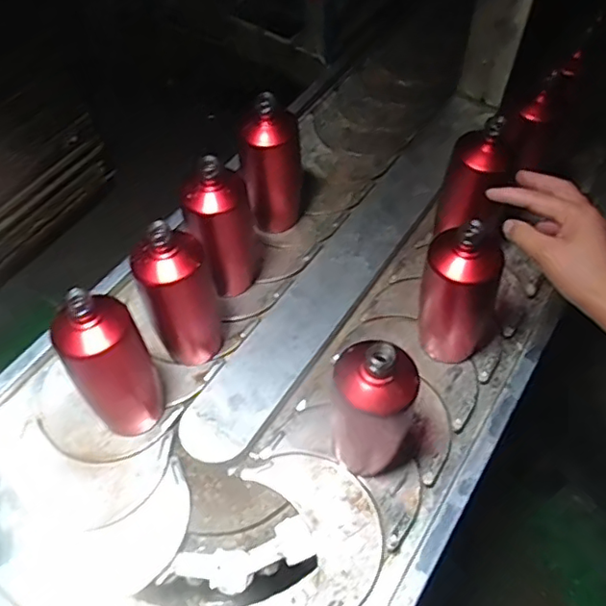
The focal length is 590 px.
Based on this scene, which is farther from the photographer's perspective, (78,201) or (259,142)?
(78,201)

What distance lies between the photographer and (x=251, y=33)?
3.924 ft

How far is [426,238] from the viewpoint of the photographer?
2.806 ft

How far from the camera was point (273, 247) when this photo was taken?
0.84m

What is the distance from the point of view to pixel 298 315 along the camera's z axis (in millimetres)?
761

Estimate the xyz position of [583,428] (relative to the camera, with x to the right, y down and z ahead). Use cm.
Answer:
(61.2, 27.4, 128.2)

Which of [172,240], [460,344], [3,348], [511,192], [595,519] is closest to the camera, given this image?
[511,192]

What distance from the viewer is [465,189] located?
2.369ft

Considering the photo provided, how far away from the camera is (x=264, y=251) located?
830 millimetres

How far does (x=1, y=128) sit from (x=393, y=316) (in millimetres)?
1202

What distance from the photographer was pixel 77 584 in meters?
0.59

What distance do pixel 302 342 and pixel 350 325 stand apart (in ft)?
0.23

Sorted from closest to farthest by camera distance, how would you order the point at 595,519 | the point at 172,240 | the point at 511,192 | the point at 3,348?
the point at 511,192 < the point at 172,240 < the point at 595,519 < the point at 3,348

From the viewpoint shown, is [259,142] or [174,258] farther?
[259,142]

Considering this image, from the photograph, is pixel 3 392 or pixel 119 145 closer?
pixel 3 392

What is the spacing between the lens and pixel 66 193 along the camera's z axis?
1621mm

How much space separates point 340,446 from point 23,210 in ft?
4.18

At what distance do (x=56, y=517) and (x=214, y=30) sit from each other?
1.04m

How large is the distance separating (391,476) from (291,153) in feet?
1.40

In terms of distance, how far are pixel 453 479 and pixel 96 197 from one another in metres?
1.37

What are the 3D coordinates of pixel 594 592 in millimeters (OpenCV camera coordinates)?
(585, 579, 1177)

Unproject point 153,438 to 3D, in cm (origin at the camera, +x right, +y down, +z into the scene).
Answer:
(-17.2, 15.6, 67.7)

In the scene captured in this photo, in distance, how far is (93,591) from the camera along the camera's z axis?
1.927ft
